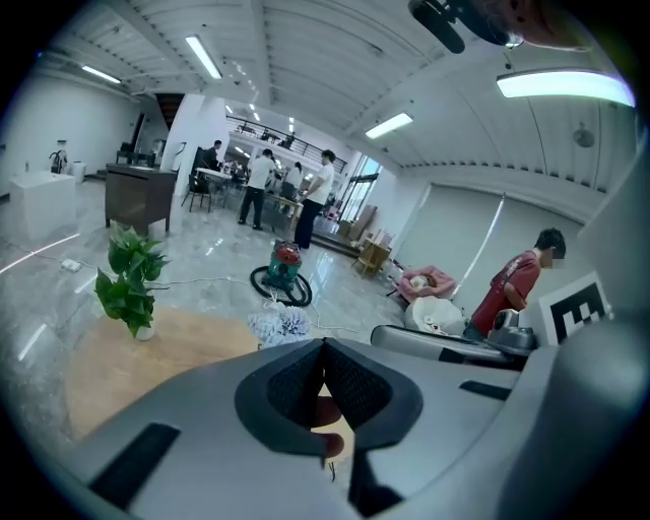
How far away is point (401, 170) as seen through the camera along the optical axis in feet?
11.61

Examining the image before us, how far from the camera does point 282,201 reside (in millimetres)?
3007

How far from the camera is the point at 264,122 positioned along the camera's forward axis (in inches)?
174.56

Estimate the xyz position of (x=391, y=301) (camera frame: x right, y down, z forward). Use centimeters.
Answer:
(118.5, 68.5, 247.6)

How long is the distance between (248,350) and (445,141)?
350.3cm

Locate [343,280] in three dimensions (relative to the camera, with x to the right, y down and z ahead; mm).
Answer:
(335, 308, 2411)

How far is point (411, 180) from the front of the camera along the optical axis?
325.6 centimetres

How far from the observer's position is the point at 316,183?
7.199 feet

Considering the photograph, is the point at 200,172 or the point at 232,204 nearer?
the point at 200,172

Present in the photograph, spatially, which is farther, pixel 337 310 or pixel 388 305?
pixel 388 305

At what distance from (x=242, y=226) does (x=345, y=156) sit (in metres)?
5.44

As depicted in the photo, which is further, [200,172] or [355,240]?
[355,240]

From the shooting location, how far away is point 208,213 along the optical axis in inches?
101.10

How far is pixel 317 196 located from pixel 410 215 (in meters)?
2.25

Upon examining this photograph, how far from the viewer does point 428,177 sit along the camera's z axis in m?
2.77

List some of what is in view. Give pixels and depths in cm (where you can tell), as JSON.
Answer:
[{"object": "flowers", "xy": [280, 326]}, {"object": "green vacuum", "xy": [286, 269], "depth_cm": 146.1}]

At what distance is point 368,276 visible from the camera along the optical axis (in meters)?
3.06

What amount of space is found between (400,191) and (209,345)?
14.649ft
